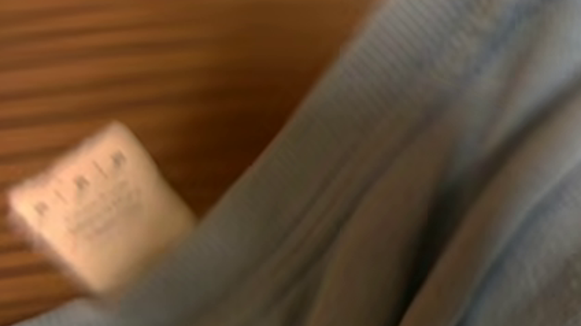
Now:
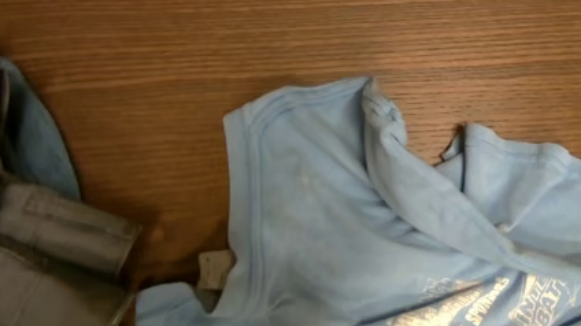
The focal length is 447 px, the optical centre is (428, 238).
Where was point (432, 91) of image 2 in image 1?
out of view
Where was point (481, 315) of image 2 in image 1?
out of view
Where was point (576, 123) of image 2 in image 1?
out of view
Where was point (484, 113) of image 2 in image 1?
out of view
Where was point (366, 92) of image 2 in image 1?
out of view
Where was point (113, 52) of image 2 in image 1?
out of view
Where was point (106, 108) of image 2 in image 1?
out of view
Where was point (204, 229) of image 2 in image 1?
out of view
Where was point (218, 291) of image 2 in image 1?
out of view
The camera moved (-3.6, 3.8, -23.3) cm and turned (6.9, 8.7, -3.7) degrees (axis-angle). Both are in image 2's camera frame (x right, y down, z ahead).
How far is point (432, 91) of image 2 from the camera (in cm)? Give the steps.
In image 1: out of view, so can't triangulate
Estimated depth ≈ 31.0 cm
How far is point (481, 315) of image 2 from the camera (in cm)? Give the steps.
In image 1: out of view, so can't triangulate
Estimated depth ≈ 33.7 cm
